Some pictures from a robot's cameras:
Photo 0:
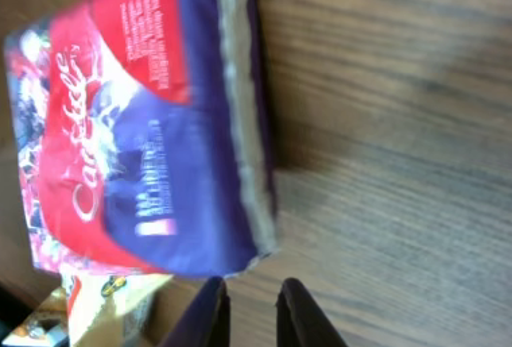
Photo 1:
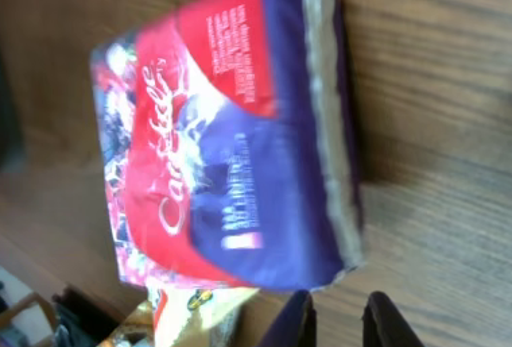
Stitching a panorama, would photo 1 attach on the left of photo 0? Yes
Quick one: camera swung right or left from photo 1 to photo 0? Right
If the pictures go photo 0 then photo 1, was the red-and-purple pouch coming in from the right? No
